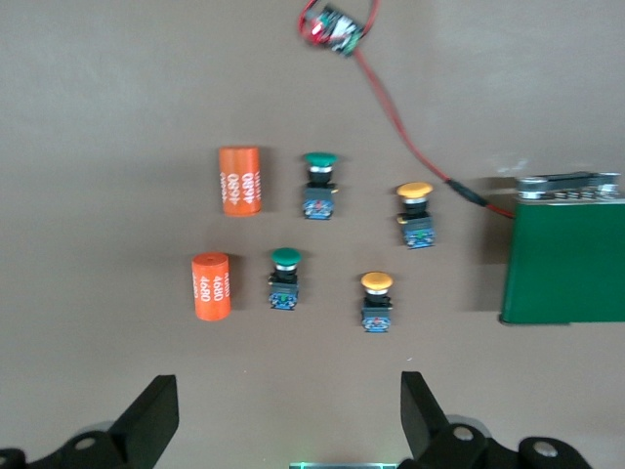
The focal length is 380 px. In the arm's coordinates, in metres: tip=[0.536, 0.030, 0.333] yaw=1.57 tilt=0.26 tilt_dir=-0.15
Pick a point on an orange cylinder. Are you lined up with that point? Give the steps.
Orange cylinder: at (239, 161)
Going straight down, the gripper lands at: (316, 203)
Error right in the image ~ -0.087 m
Error up in the image ~ 0.052 m
Image right, in the arm's axes = (cos(yaw), sin(yaw)) = (cos(1.57), sin(1.57)) = (0.001, 1.000)
Image up, in the arm's axes = (-sin(yaw), cos(yaw)) = (-1.000, 0.001)
Move = error right * image right + error up * image up = -0.087 * (0.001, 1.000) + 0.052 * (-1.000, 0.001) = (-0.052, -0.087) m
Goal = tip + move = (0.536, 0.030) + (-0.052, -0.087) = (0.484, -0.057) m
Length of the move = sqrt((-0.052)**2 + (-0.087)**2) = 0.101 m
Lined up (within 0.02 m)? 0.101 >= 0.02, so no
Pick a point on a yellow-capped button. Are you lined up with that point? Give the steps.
Yellow-capped button: at (374, 280)
Going straight down, the gripper lands at: (316, 203)
Error right in the image ~ 0.074 m
Error up in the image ~ -0.105 m
Image right, in the arm's axes = (cos(yaw), sin(yaw)) = (cos(1.57), sin(1.57)) = (0.001, 1.000)
Image up, in the arm's axes = (-sin(yaw), cos(yaw)) = (-1.000, 0.001)
Move = error right * image right + error up * image up = 0.074 * (0.001, 1.000) + (-0.105) * (-1.000, 0.001) = (0.105, 0.074) m
Goal = tip + move = (0.536, 0.030) + (0.105, 0.074) = (0.641, 0.104) m
Length of the move = sqrt(0.105**2 + 0.074**2) = 0.128 m
Lined up (within 0.02 m)? 0.128 >= 0.02, so no
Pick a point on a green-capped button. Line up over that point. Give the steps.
Green-capped button: at (285, 256)
Going straight down, the gripper lands at: (316, 203)
Error right in the image ~ -0.041 m
Error up in the image ~ -0.071 m
Image right, in the arm's axes = (cos(yaw), sin(yaw)) = (cos(1.57), sin(1.57)) = (0.001, 1.000)
Image up, in the arm's axes = (-sin(yaw), cos(yaw)) = (-1.000, 0.001)
Move = error right * image right + error up * image up = -0.041 * (0.001, 1.000) + (-0.071) * (-1.000, 0.001) = (0.071, -0.041) m
Goal = tip + move = (0.536, 0.030) + (0.071, -0.041) = (0.607, -0.011) m
Length of the move = sqrt(0.071**2 + (-0.041)**2) = 0.082 m
Already lined up (within 0.02 m)? 0.082 >= 0.02, so no
